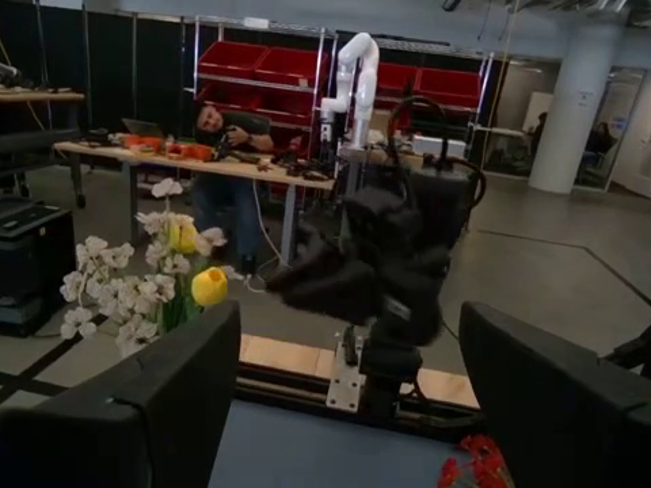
From the viewpoint of this photo, the person at (250, 125) is 3.10 metres away.
Along the camera's viewing axis, the spot at (155, 94) is 4.12 metres out.
The z-distance from the camera to the spot at (373, 134) is 2.70 metres.
The distance from the camera to the spot at (6, 77) is 3.53 metres.
The depth of the spot at (297, 115) is 3.86 metres.
The Euclidean distance from the spot at (297, 115) to the person at (250, 125) measures 0.87 metres.
The spot at (129, 369) appears at a camera distance of 0.07 metres.
The photo places the spot at (216, 183) at a depth of 3.17 metres.
